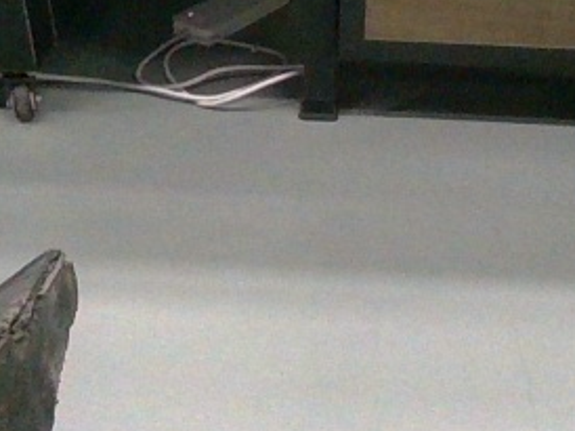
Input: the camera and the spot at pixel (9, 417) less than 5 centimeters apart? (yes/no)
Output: No.
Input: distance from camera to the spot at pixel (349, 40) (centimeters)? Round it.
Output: About 97 centimeters.
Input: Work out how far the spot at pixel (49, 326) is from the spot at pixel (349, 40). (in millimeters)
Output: About 909 millimeters.
